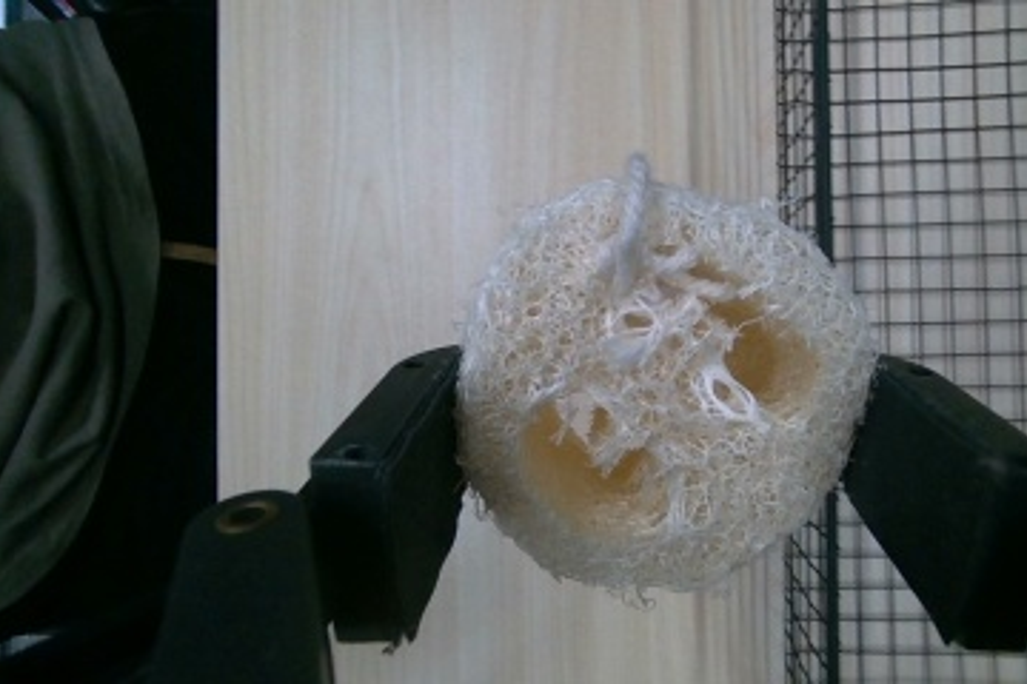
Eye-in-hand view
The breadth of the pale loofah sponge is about 5.1 centimeters.
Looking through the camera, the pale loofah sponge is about 7.1 centimeters away.
